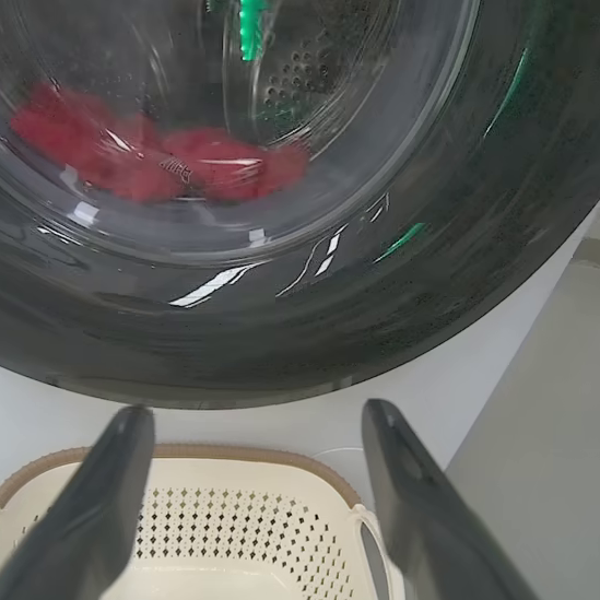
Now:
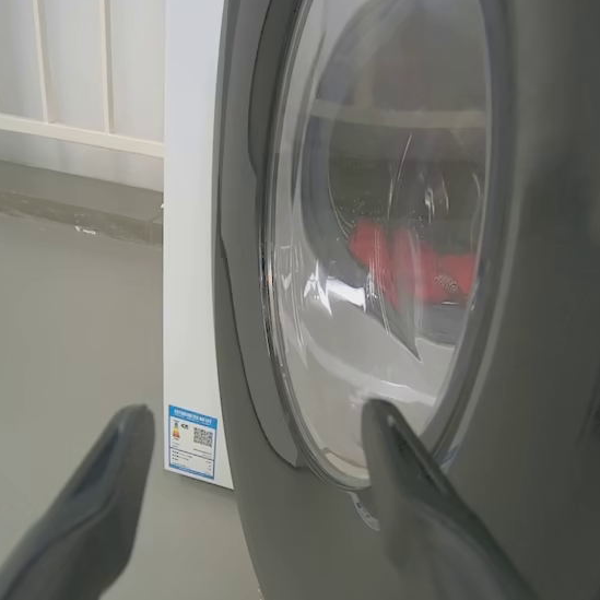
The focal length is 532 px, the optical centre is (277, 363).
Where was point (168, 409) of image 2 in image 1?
out of view
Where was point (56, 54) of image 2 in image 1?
out of view
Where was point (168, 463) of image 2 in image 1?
out of view
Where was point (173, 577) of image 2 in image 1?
out of view
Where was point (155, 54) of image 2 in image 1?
out of view
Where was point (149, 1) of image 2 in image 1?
out of view
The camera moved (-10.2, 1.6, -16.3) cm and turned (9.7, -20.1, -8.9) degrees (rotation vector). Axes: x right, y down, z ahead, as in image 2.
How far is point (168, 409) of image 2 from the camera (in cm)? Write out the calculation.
Match in image 1: out of view, so can't triangulate
Depth by eye ~ 68.1 cm
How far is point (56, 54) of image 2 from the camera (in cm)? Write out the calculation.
Match in image 1: out of view, so can't triangulate
Depth by eye ~ 118.9 cm
